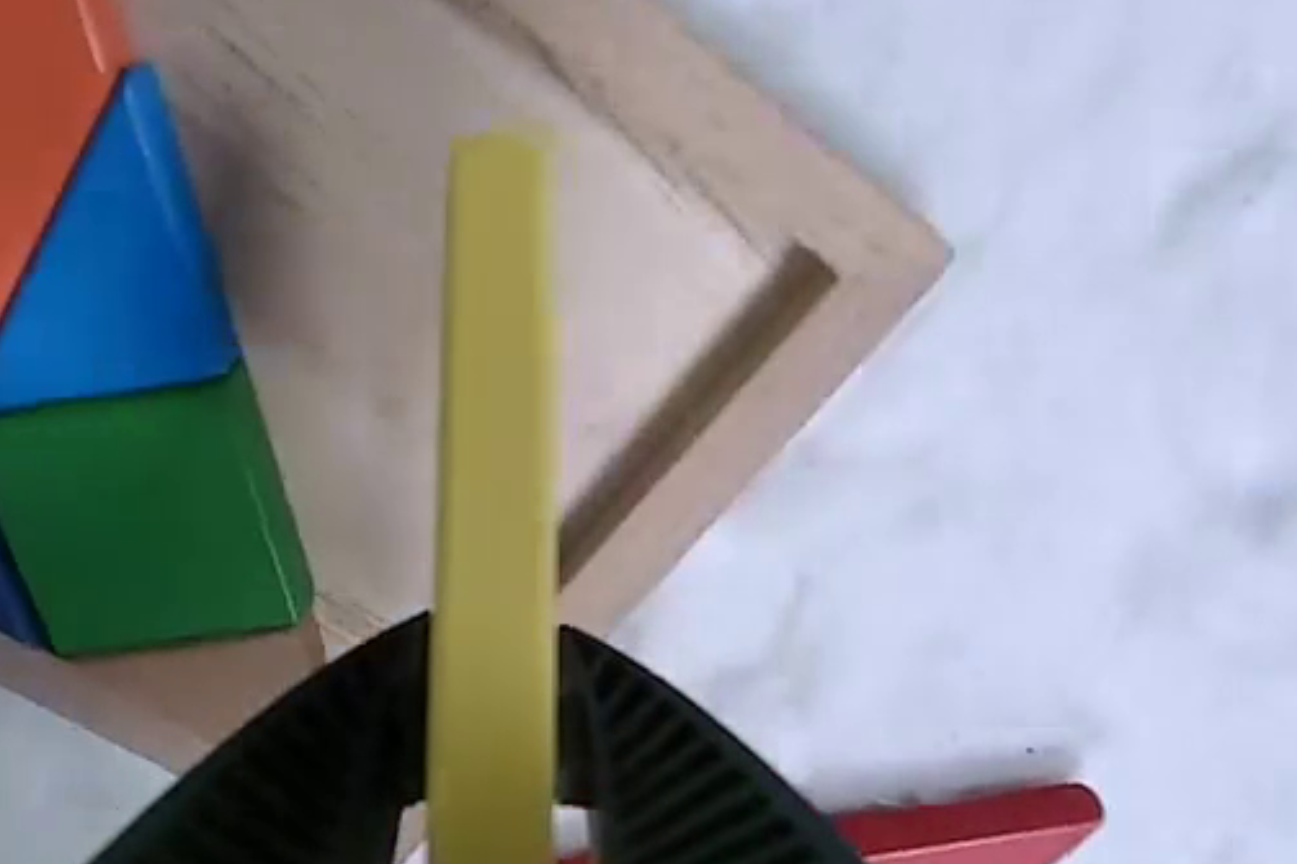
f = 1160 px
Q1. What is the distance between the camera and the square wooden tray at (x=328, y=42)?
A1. 132 mm

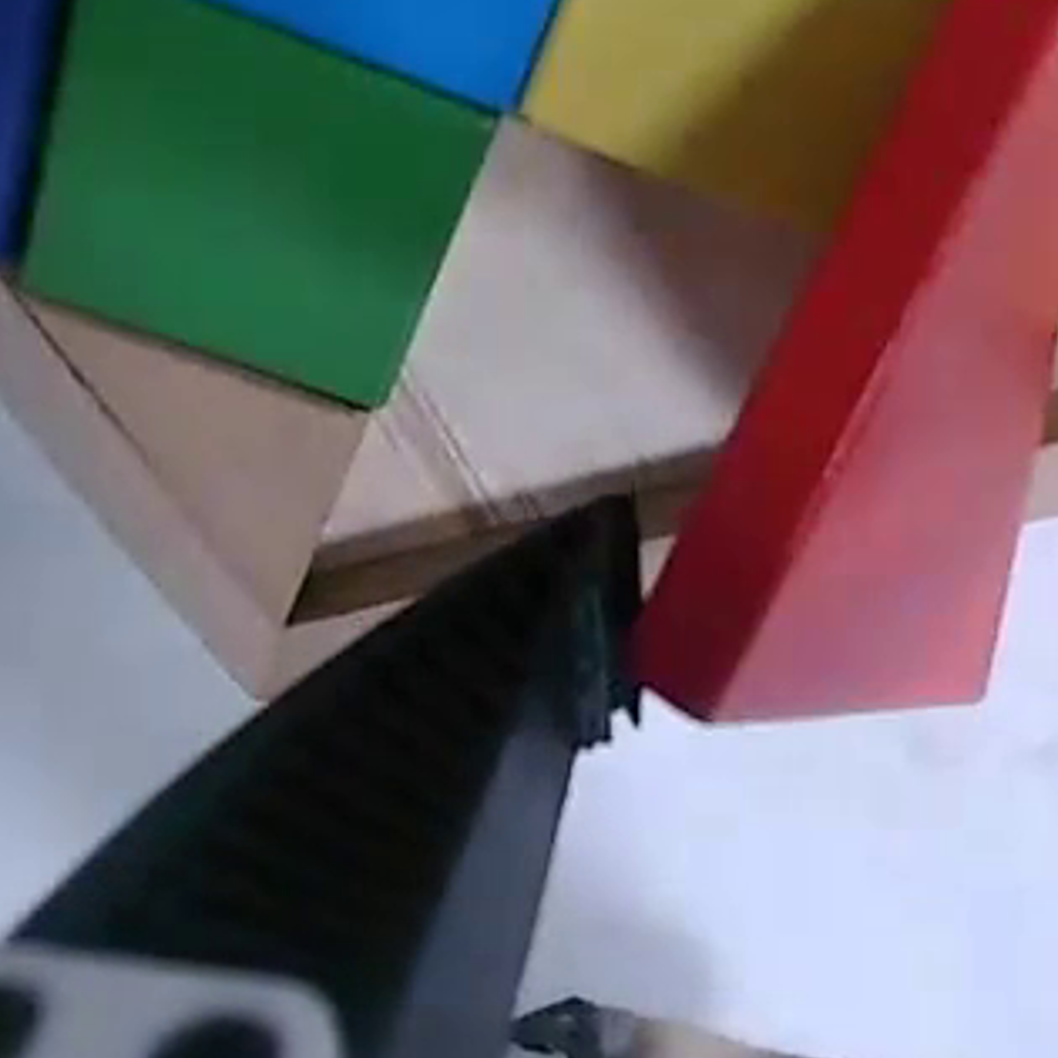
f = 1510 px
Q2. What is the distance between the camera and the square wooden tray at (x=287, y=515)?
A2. 151 mm

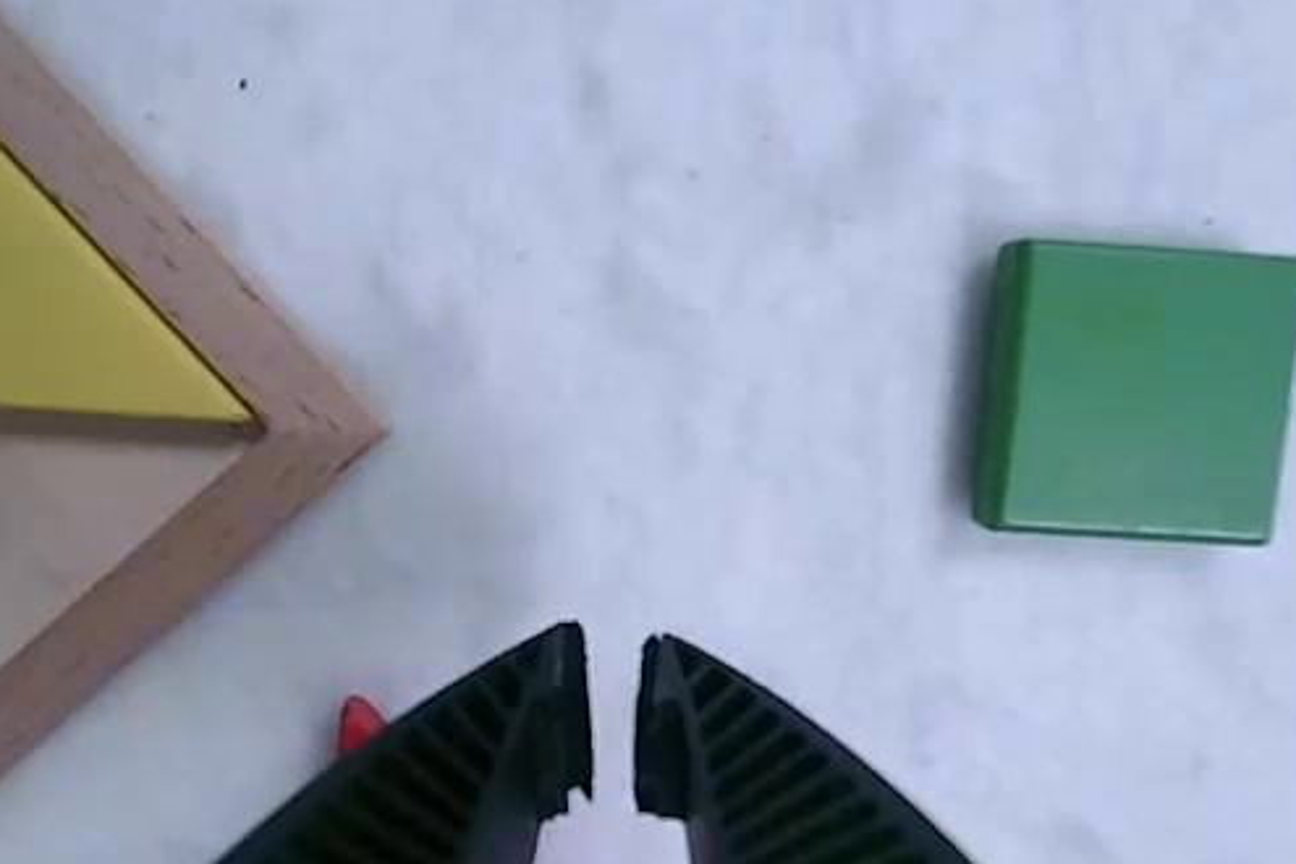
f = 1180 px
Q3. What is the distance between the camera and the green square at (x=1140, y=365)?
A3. 140 mm

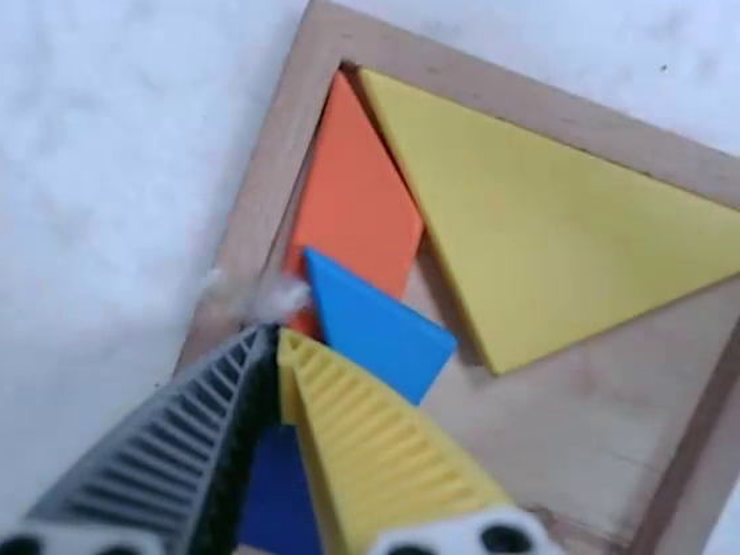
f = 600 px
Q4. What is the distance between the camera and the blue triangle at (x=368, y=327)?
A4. 118 mm

